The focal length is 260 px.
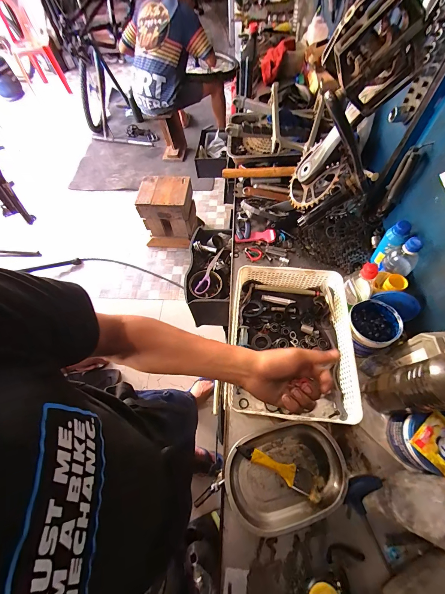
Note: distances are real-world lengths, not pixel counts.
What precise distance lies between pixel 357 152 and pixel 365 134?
1.524 feet

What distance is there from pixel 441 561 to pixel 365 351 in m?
0.334

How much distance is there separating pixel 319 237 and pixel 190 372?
1.728ft

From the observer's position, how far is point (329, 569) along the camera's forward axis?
1.400 ft

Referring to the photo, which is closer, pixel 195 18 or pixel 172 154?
pixel 195 18

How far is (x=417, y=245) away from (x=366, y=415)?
367mm

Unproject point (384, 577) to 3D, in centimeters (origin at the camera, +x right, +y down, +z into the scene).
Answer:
(26.6, 46.1, 42.1)

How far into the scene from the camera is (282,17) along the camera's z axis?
1454 millimetres

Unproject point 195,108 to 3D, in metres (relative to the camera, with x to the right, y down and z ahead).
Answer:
(-0.249, -1.728, 2.346)

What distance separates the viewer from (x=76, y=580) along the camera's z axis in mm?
201

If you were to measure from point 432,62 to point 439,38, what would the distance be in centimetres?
3.6

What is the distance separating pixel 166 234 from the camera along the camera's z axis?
1.777m

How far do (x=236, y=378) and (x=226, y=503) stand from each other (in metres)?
0.274

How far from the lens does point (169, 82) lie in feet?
5.869

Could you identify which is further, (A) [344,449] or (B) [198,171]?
(B) [198,171]

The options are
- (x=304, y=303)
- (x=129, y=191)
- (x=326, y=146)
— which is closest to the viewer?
(x=326, y=146)

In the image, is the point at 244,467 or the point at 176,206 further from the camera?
the point at 176,206

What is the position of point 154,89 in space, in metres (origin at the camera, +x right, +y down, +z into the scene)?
(-0.480, -1.455, 1.800)

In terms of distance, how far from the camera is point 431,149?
1.798 ft

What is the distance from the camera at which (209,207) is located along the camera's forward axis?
6.692 feet

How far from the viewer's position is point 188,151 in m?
2.285

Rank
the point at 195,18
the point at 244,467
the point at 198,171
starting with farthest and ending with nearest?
the point at 195,18
the point at 198,171
the point at 244,467

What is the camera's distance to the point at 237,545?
447mm
